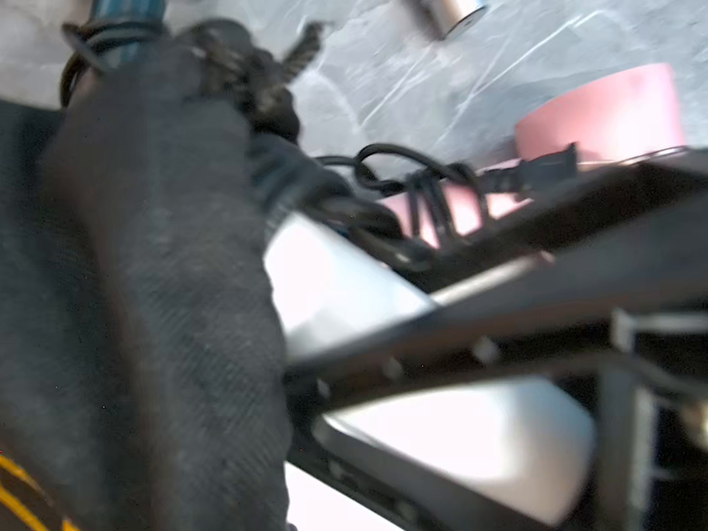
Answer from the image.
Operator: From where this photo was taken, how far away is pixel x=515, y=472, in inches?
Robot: 3.2 in
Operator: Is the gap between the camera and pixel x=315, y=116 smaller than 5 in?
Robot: No
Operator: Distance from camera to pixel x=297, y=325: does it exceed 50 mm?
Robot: Yes
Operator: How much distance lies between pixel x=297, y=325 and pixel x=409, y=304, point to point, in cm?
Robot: 2.3 cm
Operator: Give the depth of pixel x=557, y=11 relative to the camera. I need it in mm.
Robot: 313 mm
